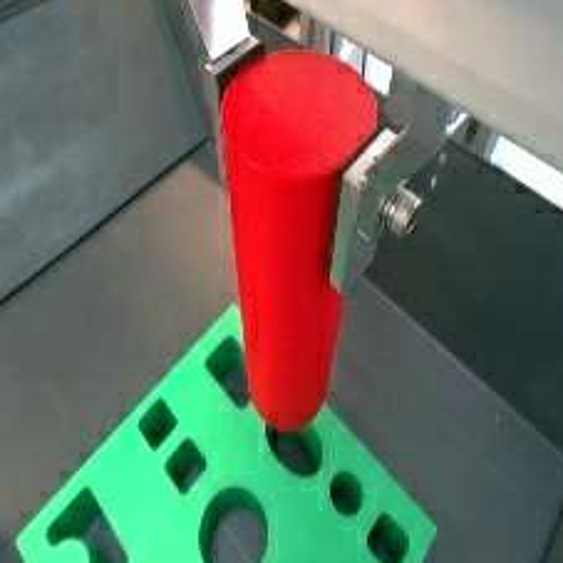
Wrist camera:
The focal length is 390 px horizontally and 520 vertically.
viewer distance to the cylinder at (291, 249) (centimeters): 13.0
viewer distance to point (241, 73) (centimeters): 13.3
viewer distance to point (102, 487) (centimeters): 30.3
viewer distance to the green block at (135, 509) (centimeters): 29.6
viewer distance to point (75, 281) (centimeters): 46.3
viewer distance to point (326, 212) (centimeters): 12.2
